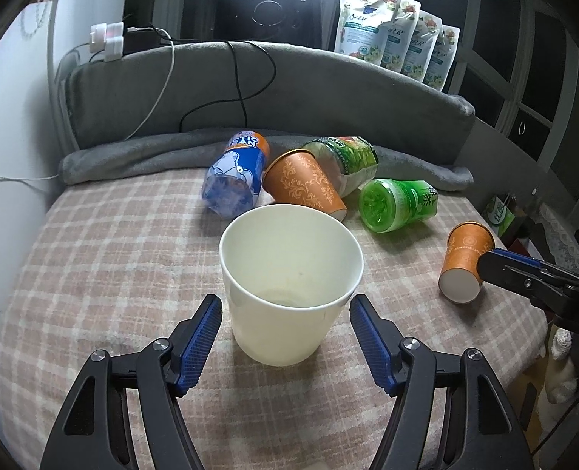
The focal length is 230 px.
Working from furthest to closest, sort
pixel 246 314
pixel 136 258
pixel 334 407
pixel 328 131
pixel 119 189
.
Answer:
pixel 328 131
pixel 119 189
pixel 136 258
pixel 334 407
pixel 246 314

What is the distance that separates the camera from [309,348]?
0.14 m

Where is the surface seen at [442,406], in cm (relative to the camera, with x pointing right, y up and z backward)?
(13.9, -15.4, -13.1)

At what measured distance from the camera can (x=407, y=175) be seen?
1.285ft

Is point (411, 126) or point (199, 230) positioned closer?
point (199, 230)

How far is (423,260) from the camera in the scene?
264 mm

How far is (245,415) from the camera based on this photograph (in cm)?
12.4

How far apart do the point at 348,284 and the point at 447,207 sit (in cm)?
38.4

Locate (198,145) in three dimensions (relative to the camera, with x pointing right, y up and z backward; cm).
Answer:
(-14.2, 13.9, -32.4)

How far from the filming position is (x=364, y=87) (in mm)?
319

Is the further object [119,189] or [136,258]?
[119,189]

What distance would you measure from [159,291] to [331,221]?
16.1 cm

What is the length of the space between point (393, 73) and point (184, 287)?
0.45m

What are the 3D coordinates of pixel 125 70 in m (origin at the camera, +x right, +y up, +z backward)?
(-0.256, 0.260, -0.225)

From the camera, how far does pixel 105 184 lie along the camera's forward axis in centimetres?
27.8

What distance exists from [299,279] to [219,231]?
124mm

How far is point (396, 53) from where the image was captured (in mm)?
365

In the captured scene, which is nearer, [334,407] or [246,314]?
[246,314]

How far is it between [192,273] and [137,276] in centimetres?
5.7

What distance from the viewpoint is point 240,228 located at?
131 millimetres

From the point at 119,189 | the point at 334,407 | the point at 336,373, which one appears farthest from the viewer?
the point at 119,189

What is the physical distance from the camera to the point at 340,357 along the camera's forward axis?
167 mm

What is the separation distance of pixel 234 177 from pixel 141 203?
0.472ft
